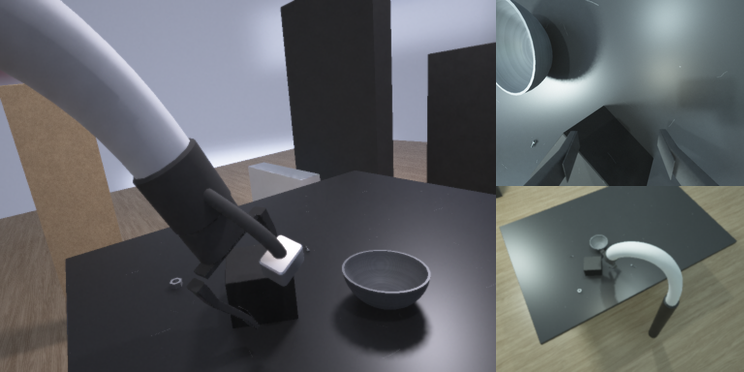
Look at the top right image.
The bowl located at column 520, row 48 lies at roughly 206 millimetres from the camera.
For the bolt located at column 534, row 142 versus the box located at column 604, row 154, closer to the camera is the box.
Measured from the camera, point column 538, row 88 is 224 millimetres away.
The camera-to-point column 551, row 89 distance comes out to 211 millimetres.
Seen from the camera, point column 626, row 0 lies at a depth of 132 millimetres.
